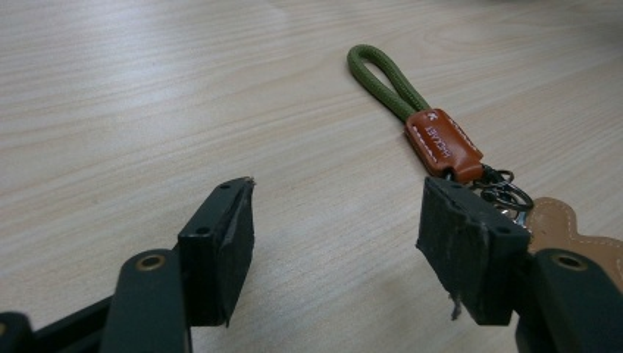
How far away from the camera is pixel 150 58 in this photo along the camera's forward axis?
17.4 centimetres

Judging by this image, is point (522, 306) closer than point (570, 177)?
Yes

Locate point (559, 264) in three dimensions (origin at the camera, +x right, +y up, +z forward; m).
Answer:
(0.048, -0.017, 0.061)

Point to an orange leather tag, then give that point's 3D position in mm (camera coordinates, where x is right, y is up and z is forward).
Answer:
(443, 143), at (60, 15, 146)

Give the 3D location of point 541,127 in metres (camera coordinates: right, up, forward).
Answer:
(0.130, 0.028, 0.179)

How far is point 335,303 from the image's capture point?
0.108m

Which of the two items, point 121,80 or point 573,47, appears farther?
point 573,47

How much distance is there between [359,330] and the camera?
104 mm

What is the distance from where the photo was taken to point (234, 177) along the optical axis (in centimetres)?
13.4

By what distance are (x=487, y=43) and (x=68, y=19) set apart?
0.901 feet

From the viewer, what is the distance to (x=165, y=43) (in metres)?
0.183

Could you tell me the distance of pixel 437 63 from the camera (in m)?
0.205

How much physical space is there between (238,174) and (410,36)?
6.51 inches

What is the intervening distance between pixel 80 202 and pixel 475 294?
13.3 cm

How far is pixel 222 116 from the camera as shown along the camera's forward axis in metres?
0.154

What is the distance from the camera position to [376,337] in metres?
0.103

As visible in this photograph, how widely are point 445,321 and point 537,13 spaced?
291 millimetres

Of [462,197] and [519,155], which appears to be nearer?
[462,197]
